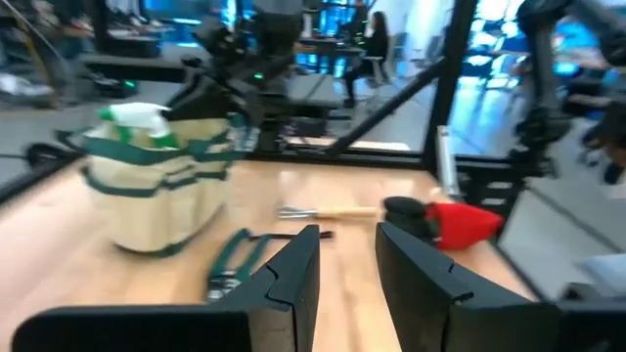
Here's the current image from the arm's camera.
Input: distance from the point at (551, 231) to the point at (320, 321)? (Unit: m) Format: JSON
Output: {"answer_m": 2.254}
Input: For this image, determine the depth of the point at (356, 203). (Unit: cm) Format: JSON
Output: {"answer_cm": 55.4}
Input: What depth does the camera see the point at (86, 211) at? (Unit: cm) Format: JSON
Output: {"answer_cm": 46.6}
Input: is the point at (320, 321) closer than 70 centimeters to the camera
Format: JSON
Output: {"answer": true}
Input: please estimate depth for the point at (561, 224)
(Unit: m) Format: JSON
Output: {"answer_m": 2.084}
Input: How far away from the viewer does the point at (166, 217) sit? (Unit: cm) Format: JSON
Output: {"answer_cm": 35.9}
